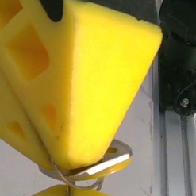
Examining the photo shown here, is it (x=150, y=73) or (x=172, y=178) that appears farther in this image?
(x=150, y=73)

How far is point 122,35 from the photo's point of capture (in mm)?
65

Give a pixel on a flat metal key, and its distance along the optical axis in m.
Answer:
[99,163], 0.078 m

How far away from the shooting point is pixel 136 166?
0.413 metres

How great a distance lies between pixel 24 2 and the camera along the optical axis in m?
0.062

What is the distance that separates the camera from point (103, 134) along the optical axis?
2.91 inches

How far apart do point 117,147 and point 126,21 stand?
34 millimetres

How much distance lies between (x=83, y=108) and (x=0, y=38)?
0.024 meters

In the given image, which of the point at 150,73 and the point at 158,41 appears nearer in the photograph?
the point at 158,41

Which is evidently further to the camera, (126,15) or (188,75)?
(188,75)

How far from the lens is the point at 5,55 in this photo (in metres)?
0.069

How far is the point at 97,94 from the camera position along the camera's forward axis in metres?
0.067

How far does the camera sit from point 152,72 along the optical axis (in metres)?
0.519

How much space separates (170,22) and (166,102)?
4.55 inches

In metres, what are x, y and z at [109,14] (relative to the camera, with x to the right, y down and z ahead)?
(0.002, -0.017, 0.062)

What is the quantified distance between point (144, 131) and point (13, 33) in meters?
0.395

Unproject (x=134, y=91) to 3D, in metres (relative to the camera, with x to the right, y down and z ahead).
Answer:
(0.009, -0.002, 0.076)

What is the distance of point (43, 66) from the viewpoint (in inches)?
2.71
